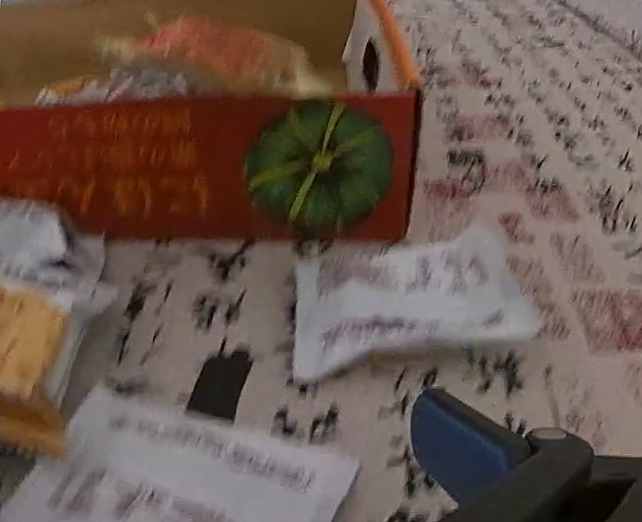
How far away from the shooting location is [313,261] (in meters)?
0.250

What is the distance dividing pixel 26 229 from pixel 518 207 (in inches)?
8.60

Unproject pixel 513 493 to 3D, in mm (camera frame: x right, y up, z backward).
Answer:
(25, -29, -76)

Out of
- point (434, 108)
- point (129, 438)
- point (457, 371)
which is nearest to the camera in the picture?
point (129, 438)

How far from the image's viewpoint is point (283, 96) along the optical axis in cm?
22.9

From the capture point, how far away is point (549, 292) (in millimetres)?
245

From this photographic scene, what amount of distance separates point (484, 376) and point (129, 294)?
0.136 m

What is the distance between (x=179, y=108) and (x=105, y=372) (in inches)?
3.95

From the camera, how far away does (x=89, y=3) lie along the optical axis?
41.0 centimetres

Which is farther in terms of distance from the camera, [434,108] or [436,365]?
[434,108]

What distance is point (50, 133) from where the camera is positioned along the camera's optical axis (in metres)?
0.233

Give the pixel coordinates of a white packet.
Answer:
(196,491)

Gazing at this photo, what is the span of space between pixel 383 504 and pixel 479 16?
1.741 feet

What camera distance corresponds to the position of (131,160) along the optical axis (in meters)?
0.243

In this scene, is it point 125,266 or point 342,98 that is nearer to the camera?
point 342,98

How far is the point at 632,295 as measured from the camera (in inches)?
9.59

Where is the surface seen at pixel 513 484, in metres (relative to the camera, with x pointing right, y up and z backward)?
(0.026, -0.029, -0.078)

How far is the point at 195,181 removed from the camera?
0.250 m
